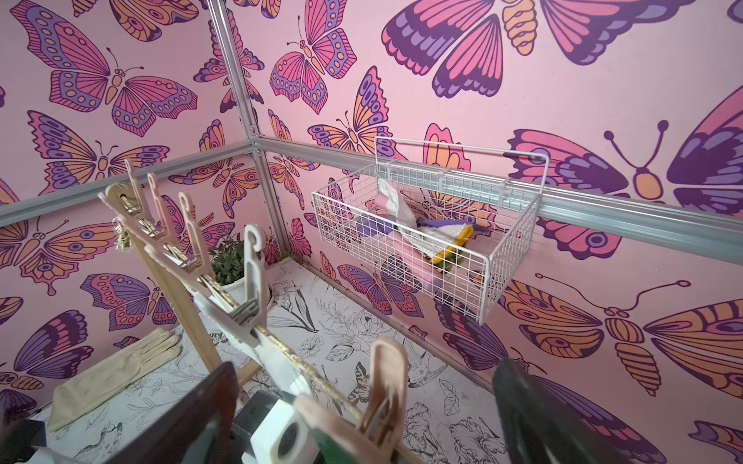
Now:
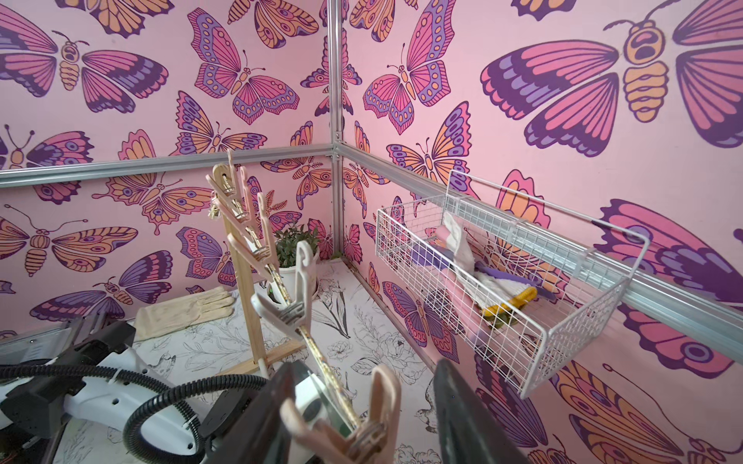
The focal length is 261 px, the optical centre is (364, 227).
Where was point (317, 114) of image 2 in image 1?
[223, 110]
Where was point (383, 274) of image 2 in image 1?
[336, 258]
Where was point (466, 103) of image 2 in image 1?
[374, 68]
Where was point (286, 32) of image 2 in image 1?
[159, 20]
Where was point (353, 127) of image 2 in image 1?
[268, 116]
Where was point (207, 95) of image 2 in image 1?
[72, 110]
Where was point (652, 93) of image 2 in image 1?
[527, 28]
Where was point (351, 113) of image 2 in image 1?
[261, 102]
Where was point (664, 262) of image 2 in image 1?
[562, 174]
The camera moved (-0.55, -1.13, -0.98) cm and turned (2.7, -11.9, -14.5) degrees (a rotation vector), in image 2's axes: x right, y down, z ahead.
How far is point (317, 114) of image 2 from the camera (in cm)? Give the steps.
In image 1: (223, 110)
Lens distortion: small, but non-square pixels can throw off triangulation
Depth: about 83.1 cm
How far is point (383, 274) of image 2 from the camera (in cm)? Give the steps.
In image 1: (336, 258)
Lens distortion: small
With the camera's turn undone = (336, 258) rotated by (-2.7, 11.9, 14.5) degrees = (381, 269)
Shift in y = 269 - 274 = -5 px, too small to triangulate
Depth: about 81.6 cm
